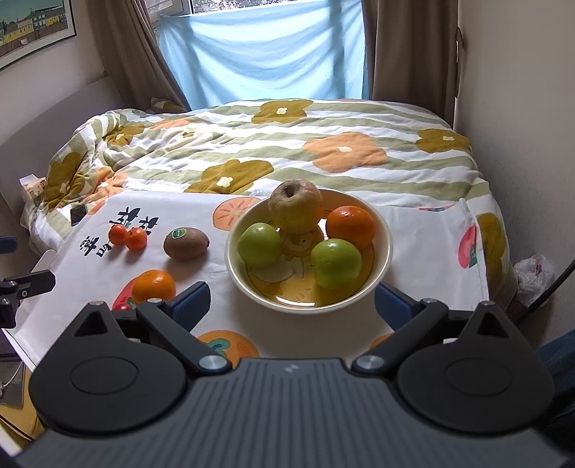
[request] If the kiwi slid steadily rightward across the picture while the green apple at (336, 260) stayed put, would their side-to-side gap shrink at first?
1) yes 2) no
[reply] 1
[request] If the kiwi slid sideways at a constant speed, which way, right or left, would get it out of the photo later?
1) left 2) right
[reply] 2
